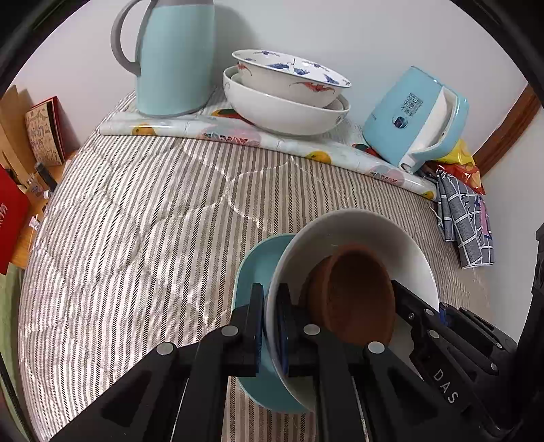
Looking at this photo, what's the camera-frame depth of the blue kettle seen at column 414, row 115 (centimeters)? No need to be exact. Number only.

24

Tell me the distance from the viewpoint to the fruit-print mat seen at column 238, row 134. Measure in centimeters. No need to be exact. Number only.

24

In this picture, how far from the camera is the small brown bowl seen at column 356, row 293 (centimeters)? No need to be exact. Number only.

13

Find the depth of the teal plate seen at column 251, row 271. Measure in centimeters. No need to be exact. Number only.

16

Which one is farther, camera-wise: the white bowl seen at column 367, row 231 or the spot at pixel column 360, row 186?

spot at pixel column 360, row 186

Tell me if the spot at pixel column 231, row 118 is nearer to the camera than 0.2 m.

no

